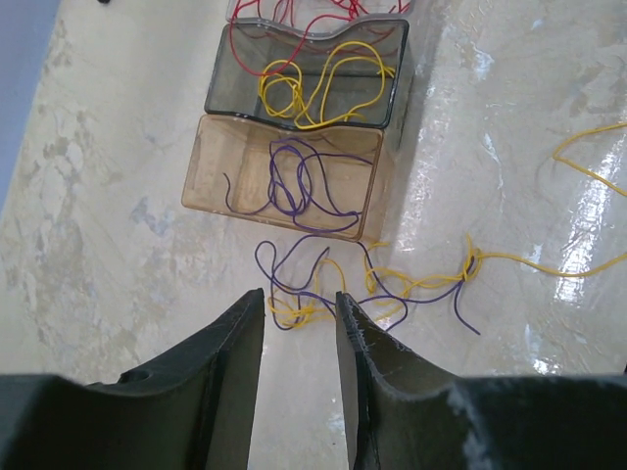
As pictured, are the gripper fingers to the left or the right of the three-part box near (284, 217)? right
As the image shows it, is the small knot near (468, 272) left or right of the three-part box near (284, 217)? right
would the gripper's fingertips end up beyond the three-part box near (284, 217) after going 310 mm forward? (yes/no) yes
